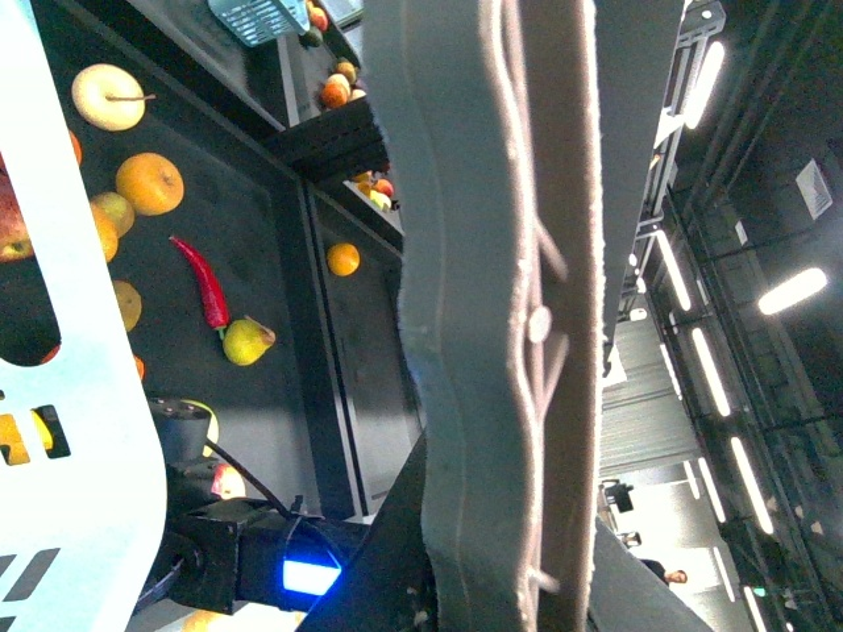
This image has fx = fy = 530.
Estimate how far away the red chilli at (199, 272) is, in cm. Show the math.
Actual size ~ 12.5 cm
Edge pixels: (186, 243), (223, 326)
Size in the image = sqrt((223 - 186)**2 + (326 - 243)**2) = 91 px
Distance from the camera = focal length * actual size / size in the image = 530 * 12.5 / 91 = 72.8 cm
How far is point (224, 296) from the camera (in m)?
0.784
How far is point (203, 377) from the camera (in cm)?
70.6
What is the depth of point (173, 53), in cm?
75.9
